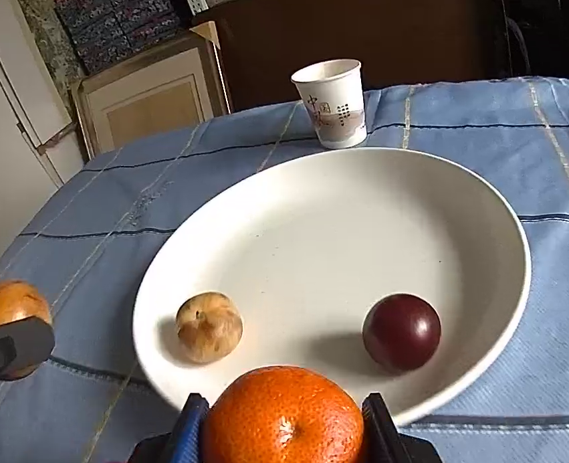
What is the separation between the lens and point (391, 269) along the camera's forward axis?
26.8 cm

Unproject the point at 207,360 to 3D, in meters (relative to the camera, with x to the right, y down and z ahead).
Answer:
(-0.046, 0.076, 0.233)

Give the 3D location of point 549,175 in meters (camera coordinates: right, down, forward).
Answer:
(0.231, -0.058, 0.307)

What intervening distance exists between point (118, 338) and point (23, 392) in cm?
10.9

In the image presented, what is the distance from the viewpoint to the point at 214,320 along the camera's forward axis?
9.18 inches

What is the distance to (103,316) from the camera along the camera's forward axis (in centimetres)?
33.0

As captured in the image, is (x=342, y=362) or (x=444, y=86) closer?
(x=342, y=362)

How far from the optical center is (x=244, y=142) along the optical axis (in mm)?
526

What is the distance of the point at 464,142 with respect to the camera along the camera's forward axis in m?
0.383

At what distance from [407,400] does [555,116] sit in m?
0.393

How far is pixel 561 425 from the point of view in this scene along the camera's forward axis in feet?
0.506

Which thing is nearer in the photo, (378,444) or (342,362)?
(378,444)

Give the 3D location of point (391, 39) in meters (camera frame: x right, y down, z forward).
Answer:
(0.304, -0.572, 1.087)

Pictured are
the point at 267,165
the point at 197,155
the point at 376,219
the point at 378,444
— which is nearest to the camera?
the point at 378,444

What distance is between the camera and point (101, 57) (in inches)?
57.45

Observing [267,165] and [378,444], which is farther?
[267,165]

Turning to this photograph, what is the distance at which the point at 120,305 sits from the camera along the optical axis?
33.3 cm

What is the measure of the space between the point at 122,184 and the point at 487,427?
1.744 ft

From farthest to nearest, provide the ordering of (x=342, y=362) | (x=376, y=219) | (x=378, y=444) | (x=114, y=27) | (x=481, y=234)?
(x=114, y=27) > (x=376, y=219) > (x=481, y=234) > (x=342, y=362) > (x=378, y=444)

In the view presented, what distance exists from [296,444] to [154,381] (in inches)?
5.61

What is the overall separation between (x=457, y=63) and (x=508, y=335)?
1.115 m

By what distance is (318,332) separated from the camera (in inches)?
9.60

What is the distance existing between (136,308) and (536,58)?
3.819ft
